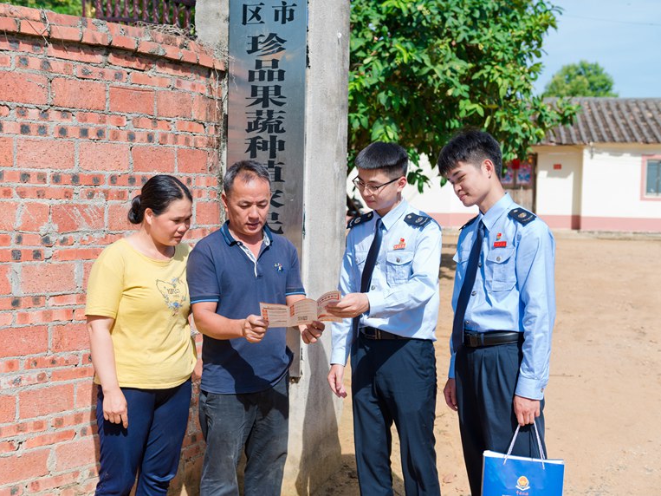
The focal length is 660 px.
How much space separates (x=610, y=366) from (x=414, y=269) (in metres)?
4.92

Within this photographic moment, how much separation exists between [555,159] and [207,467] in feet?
69.8

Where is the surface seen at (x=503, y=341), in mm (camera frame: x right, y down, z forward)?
(745, 400, 2845)

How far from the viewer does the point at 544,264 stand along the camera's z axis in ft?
9.07

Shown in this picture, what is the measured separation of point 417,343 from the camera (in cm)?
310

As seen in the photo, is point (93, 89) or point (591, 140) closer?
point (93, 89)

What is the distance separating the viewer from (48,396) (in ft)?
10.8

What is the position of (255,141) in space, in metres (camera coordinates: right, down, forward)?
(-0.44, -0.62, 3.87)

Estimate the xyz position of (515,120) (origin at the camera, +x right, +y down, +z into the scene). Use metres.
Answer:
(2.69, -1.86, 9.65)

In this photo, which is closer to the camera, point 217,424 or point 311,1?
point 217,424

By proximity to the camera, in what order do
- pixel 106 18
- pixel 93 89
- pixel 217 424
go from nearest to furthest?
pixel 217 424 → pixel 93 89 → pixel 106 18

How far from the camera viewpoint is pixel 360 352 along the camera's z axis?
3208 millimetres

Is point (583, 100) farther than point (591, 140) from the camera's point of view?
Yes

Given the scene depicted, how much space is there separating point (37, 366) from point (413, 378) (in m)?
1.84

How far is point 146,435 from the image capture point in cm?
287

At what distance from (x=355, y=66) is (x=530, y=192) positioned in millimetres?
15504

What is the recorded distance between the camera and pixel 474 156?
9.61 feet

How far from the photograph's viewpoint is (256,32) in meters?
3.83

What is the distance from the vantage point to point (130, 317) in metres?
2.74

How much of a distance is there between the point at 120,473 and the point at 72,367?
2.63 feet

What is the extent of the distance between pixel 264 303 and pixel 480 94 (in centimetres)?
770

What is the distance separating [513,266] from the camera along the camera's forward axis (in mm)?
2840

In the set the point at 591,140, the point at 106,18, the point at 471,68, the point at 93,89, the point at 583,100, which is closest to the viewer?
the point at 93,89
